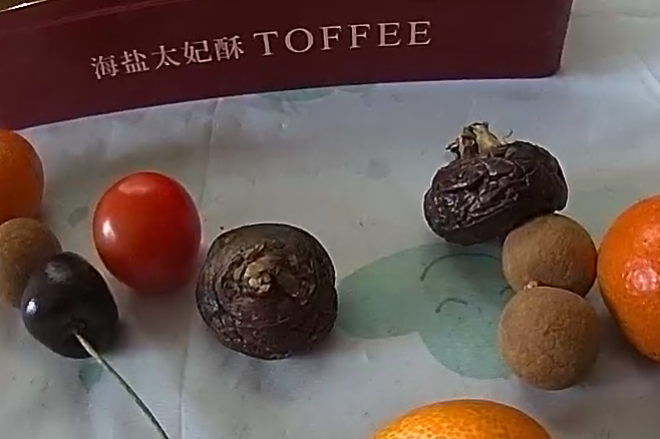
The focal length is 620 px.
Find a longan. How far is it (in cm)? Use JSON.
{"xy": [551, 249], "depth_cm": 14.5}
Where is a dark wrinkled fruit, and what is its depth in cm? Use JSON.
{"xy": [267, 281], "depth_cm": 13.6}
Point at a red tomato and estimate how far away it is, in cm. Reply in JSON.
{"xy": [144, 222], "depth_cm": 14.5}
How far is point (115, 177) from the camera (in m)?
0.186
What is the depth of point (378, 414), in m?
0.142
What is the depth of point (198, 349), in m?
0.150
